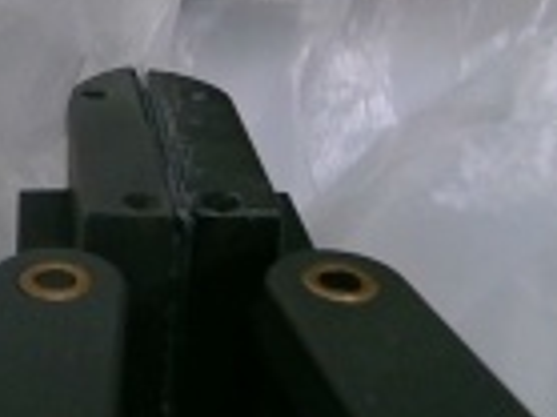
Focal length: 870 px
Operator: Let me know the depth of the spot at column 330, row 390.
Robot: About 6.5cm
Operator: depth from camera for the spot at column 398, row 326
Robot: About 7.3cm
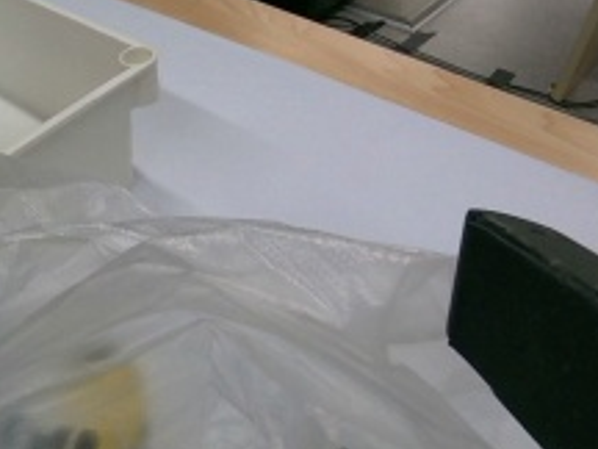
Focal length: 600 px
Operator: Let me know the depth of the spot at column 200, row 192.
Robot: About 33.8cm
Operator: depth from camera for the spot at column 483, row 18
Robot: About 181.8cm
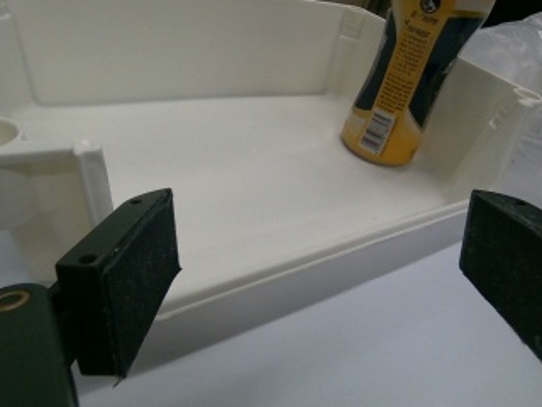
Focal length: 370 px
Operator: Let me know the depth of the spot at column 61, row 299.
Robot: About 6.8cm
Operator: depth from camera for the spot at column 351, row 219
Robot: About 22.5cm
